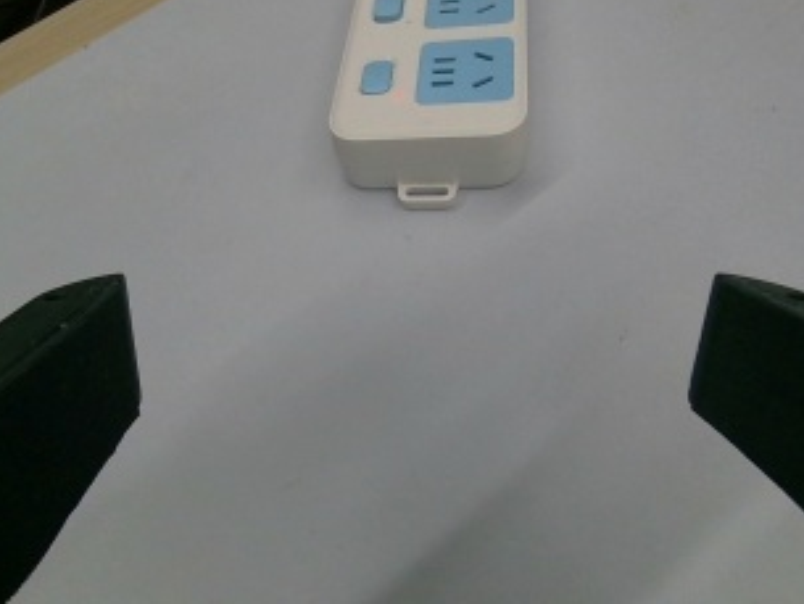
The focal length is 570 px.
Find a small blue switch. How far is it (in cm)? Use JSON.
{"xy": [388, 1], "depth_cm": 23.8}
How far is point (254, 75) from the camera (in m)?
0.28
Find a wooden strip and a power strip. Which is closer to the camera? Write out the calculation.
Wooden strip: pixel (56, 38), depth ≈ 36.9 cm
Power strip: pixel (428, 120), depth ≈ 19.9 cm
Depths: 19.9 < 36.9
Closer to the camera: power strip
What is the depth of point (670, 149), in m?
0.21
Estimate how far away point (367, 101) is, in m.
0.21
